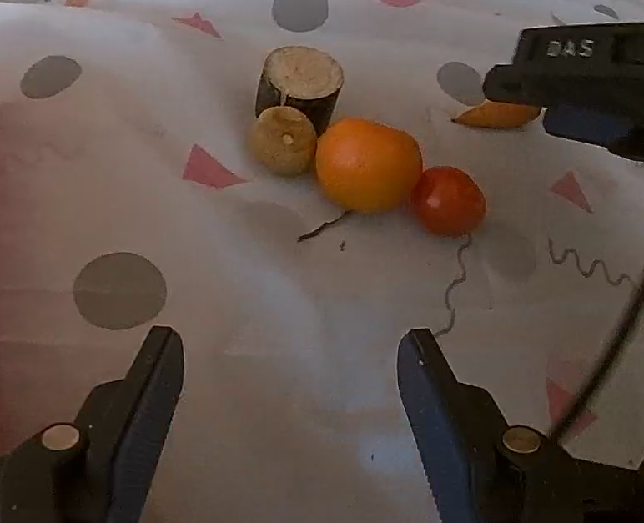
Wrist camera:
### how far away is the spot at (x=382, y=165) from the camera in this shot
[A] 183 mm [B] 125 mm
[A] 183 mm

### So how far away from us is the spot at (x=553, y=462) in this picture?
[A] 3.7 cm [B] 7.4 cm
[B] 7.4 cm

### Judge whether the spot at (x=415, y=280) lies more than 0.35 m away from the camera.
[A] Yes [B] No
[B] No

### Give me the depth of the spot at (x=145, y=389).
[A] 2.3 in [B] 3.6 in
[B] 3.6 in

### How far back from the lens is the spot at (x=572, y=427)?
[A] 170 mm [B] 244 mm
[A] 170 mm

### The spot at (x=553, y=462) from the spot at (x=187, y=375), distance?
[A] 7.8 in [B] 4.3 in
[B] 4.3 in

